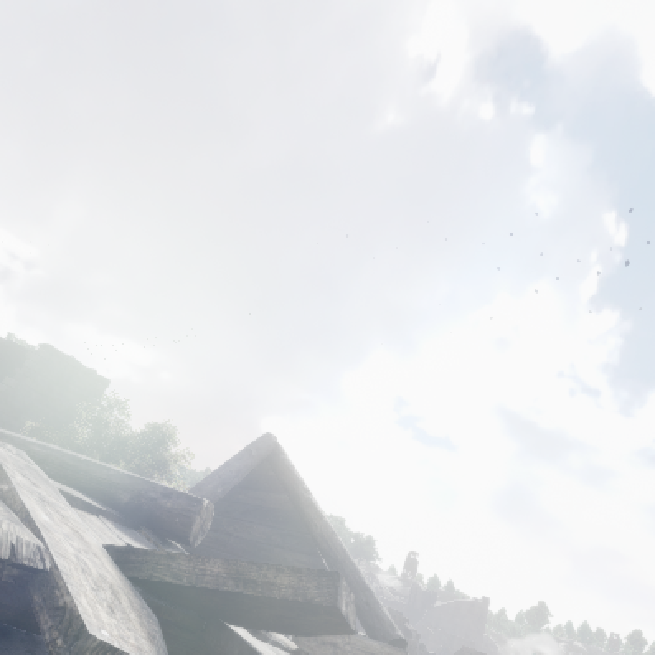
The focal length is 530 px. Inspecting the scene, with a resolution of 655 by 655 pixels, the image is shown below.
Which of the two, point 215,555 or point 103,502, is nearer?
point 103,502

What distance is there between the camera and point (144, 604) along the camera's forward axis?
1.92 metres

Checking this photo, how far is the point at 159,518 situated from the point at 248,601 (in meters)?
2.60

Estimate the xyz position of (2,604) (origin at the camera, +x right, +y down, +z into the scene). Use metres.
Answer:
(-1.25, 1.07, 1.81)

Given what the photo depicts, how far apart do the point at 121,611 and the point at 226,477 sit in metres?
7.89

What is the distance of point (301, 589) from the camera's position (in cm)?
199

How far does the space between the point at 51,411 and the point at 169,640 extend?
26.8 m

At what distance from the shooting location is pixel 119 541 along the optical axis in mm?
3194

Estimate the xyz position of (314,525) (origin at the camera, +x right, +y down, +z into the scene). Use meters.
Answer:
(-0.27, 3.60, 9.23)

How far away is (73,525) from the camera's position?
7.98 ft

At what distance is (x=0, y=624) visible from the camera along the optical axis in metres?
2.09

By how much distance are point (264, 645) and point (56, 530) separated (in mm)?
1340

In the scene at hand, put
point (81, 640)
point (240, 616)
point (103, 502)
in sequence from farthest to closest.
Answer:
1. point (103, 502)
2. point (240, 616)
3. point (81, 640)

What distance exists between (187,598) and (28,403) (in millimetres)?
26637

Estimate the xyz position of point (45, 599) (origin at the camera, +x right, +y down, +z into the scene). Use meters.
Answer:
(-0.89, 0.86, 1.50)

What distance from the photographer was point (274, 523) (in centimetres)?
1010

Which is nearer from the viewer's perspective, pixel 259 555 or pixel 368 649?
pixel 368 649

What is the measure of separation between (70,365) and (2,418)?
14.0 feet

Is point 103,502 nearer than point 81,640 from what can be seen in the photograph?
No

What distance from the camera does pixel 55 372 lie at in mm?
25826

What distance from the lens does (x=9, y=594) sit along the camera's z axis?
1.82m

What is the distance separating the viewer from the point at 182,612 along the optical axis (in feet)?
7.59

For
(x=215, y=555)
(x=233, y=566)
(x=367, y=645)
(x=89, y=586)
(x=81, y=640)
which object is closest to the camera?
(x=81, y=640)
